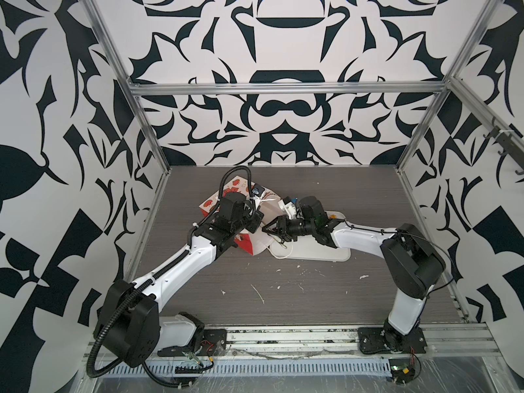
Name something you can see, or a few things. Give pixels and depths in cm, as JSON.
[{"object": "aluminium base rail", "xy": [473, 341], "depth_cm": 76.7}]
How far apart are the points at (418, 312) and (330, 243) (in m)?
0.254
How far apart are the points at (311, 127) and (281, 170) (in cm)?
26.6
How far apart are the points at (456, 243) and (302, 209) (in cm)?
61.6
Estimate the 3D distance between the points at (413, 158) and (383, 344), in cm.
83.6
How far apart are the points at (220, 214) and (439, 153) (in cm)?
90.7
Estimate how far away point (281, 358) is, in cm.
72.5
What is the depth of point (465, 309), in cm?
85.6
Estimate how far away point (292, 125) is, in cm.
111.3
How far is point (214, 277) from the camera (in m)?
0.888
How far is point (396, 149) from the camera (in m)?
1.193
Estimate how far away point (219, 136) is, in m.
1.139
